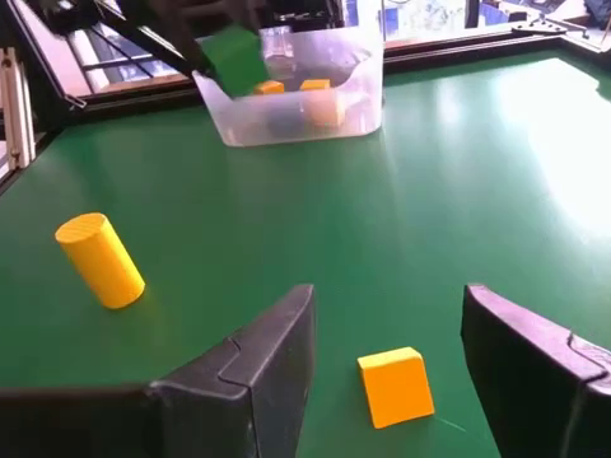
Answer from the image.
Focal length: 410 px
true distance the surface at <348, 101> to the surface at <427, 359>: 28.5 centimetres
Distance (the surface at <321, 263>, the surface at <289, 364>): 21.8 centimetres
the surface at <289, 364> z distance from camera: 8.0 centimetres
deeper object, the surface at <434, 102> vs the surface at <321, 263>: the surface at <434, 102>
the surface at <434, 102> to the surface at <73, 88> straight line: 48.5 centimetres
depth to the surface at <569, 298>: 23.5 centimetres
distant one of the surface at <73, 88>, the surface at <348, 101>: the surface at <73, 88>
